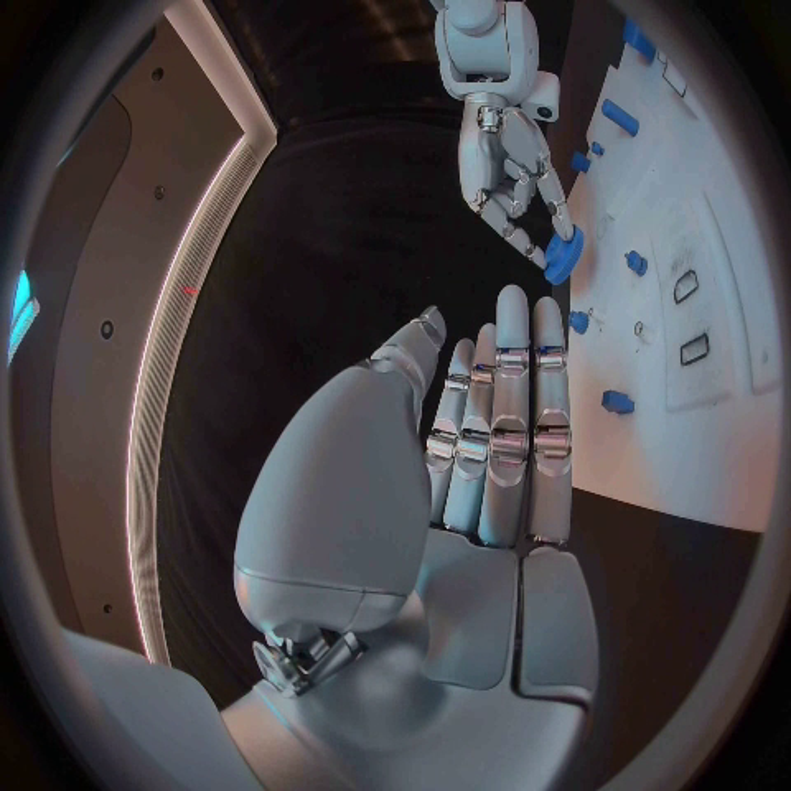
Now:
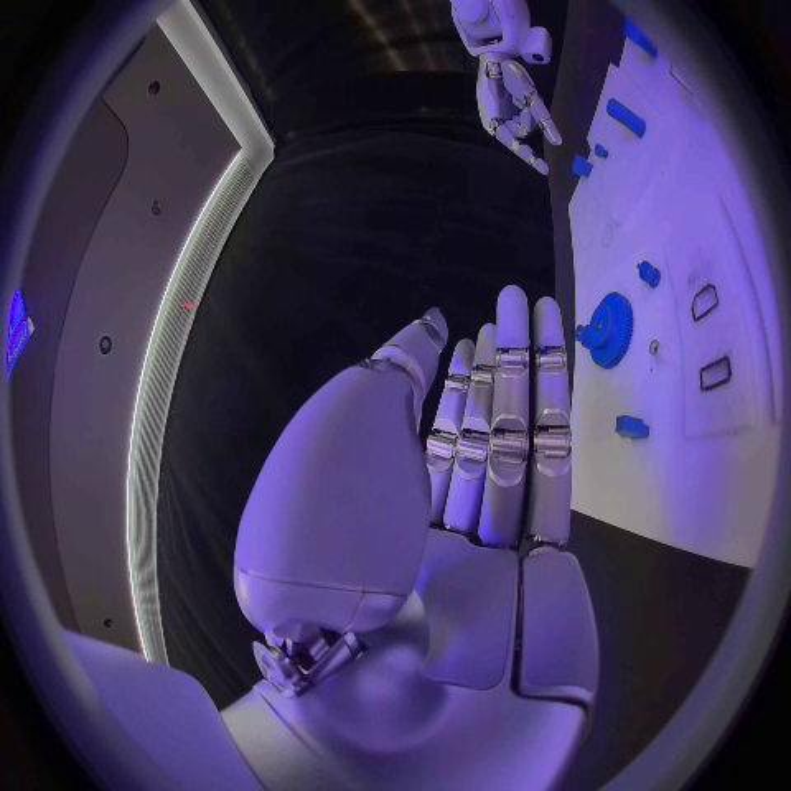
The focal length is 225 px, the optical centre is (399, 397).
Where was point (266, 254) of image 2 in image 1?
[268, 240]
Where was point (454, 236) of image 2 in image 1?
[455, 226]
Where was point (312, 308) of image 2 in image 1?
[314, 294]
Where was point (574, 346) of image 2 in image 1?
[568, 333]
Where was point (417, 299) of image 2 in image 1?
[418, 288]
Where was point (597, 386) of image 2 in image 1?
[587, 365]
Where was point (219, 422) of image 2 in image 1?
[221, 406]
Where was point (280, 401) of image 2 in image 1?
[282, 384]
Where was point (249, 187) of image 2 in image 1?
[251, 173]
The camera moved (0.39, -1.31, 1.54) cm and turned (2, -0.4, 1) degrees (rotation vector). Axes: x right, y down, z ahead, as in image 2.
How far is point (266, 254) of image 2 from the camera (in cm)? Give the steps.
Same point in image 1: (268, 240)
Lens distortion: too large to triangulate
Depth by eye ≈ 81.1 cm
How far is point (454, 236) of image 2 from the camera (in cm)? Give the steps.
Same point in image 1: (455, 226)
Lens distortion: too large to triangulate
Depth by eye ≈ 61.0 cm
